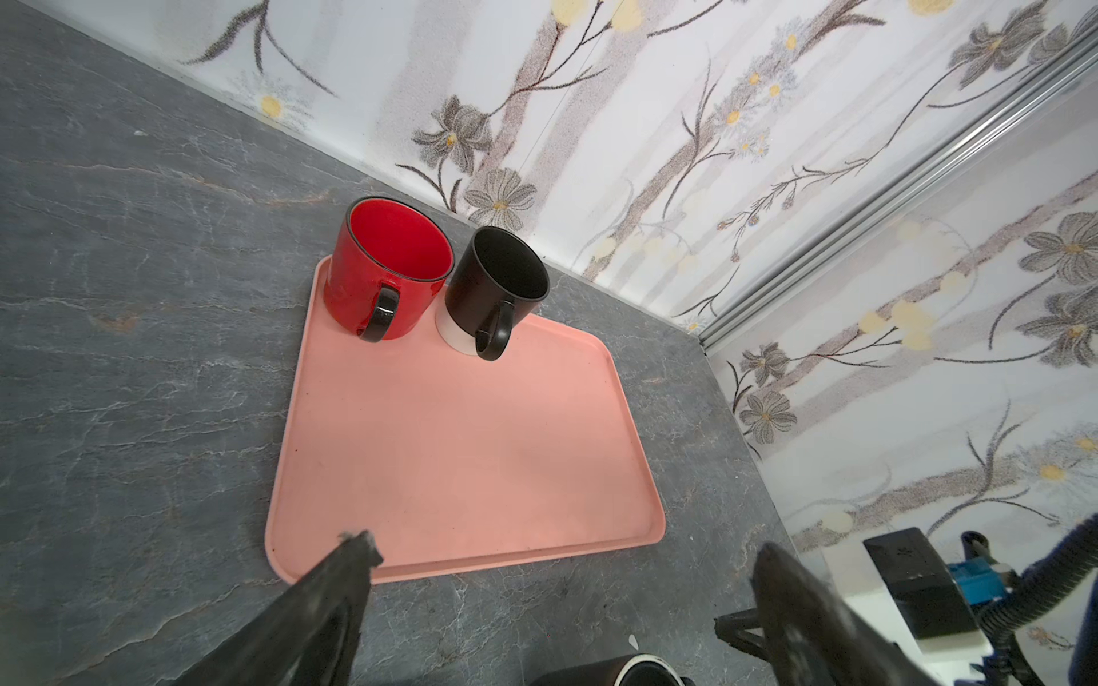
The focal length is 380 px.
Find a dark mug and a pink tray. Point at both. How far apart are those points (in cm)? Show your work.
Dark mug: at (497, 289), depth: about 33.5 cm
Pink tray: at (486, 463), depth: about 34.8 cm
Gap in the image plane: about 14.7 cm
Depth gap = 34.8 - 33.5 = 1.3 cm
Total distance = sqrt(gap in the image plane^2 + depth gap^2) = sqrt(14.7^2 + 1.3^2) = 14.8 cm
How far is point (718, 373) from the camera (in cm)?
91.1
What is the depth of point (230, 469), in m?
0.237
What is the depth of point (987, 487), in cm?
54.4
